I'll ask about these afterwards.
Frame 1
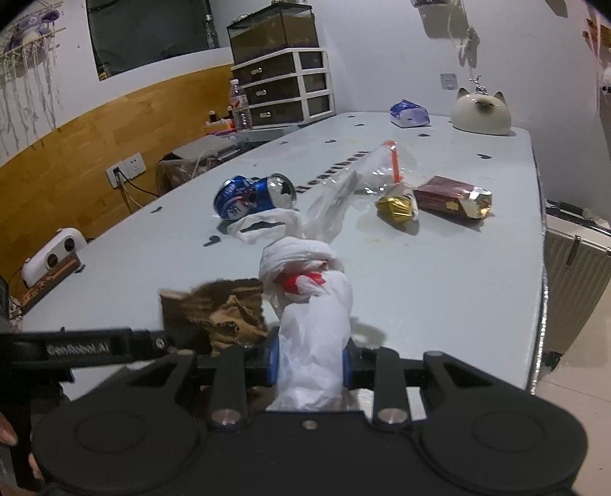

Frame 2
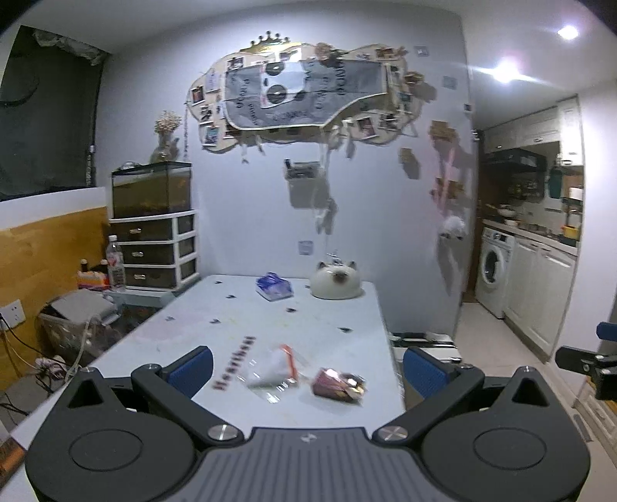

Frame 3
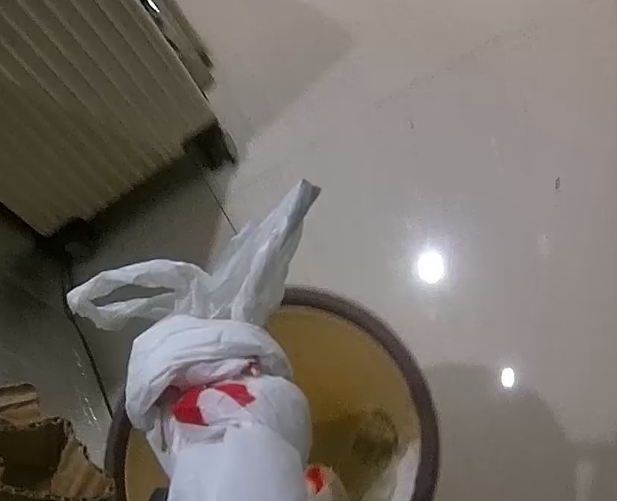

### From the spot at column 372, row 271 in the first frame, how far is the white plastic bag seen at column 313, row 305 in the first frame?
Roughly 14.2cm in a straight line.

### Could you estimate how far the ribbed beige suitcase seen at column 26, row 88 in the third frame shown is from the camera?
Estimated at 64.8cm.

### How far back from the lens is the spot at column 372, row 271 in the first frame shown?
Roughly 25.8cm.

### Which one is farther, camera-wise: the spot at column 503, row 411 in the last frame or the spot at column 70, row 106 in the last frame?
the spot at column 70, row 106 in the last frame

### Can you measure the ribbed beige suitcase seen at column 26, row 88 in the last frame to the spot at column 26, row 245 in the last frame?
Around 26.4cm.

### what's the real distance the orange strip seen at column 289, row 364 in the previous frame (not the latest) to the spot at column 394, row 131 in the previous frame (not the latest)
They're about 90.6cm apart.

